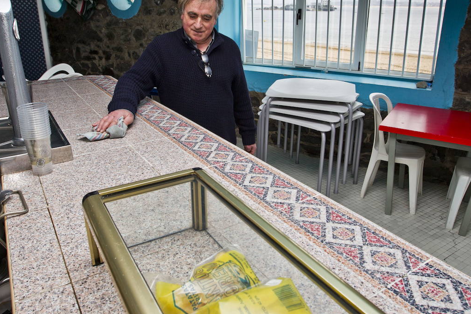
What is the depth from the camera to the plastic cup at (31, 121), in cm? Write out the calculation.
Edges: (30, 102), (36, 140)
True span parallel to the image plane ~ 11.8 cm
Span in the image = sqrt((36 - 30)**2 + (140 - 102)**2) = 38 px
Focal length ~ 380 px
Depth = focal length * true span / span in the image = 380 * 11.8 / 38 = 118.0 cm
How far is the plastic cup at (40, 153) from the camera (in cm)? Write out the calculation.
Edges: (37, 139), (42, 175)
True span parallel to the image plane ~ 12.0 cm
Span in the image = sqrt((42 - 37)**2 + (175 - 139)**2) = 36 px
Depth = focal length * true span / span in the image = 380 * 12.0 / 36 = 126.7 cm
